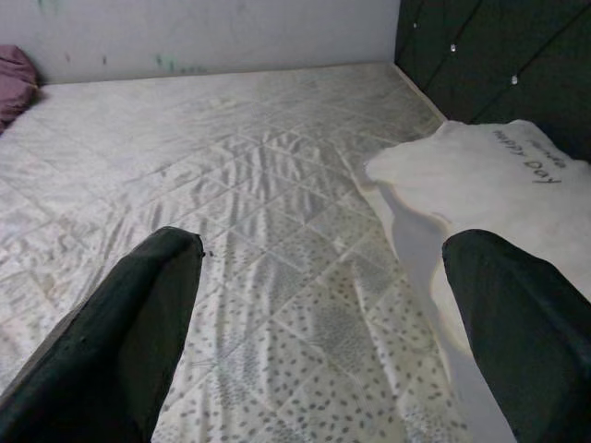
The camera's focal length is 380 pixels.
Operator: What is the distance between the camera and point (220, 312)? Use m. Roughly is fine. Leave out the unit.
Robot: 0.56
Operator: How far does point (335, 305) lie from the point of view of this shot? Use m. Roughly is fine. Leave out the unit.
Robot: 0.56
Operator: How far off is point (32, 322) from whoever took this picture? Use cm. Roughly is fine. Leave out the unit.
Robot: 56
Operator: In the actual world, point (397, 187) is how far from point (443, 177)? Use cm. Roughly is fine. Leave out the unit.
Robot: 8
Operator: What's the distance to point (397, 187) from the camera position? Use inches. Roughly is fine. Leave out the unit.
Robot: 24
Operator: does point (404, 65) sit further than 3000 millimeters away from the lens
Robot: Nope
